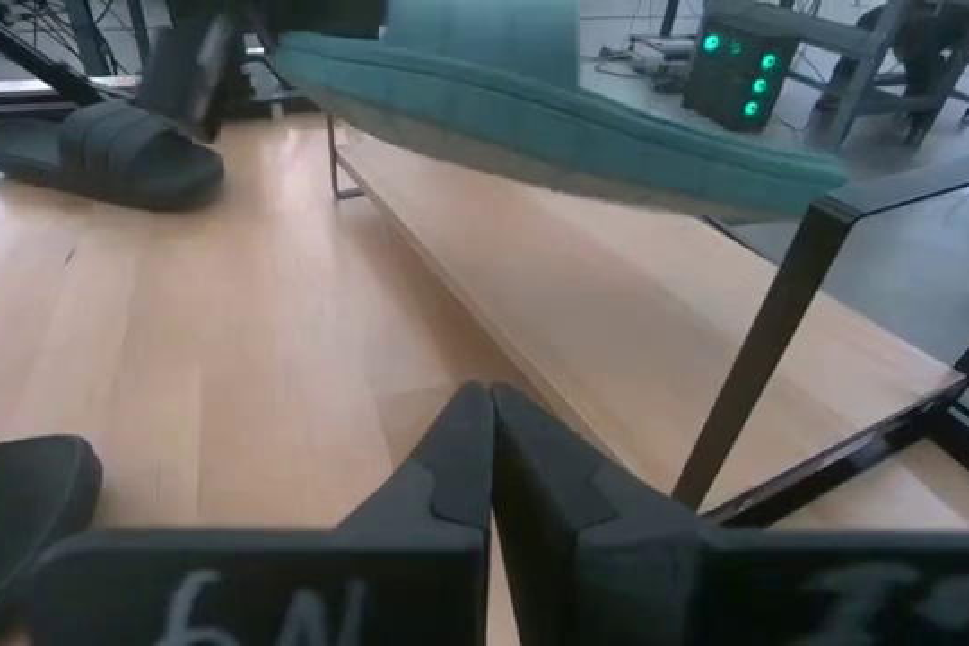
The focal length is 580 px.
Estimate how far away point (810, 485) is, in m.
0.284
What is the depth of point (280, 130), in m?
0.651
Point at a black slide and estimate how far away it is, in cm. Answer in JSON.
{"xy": [115, 155], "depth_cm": 47.8}
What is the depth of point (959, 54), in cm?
316.8
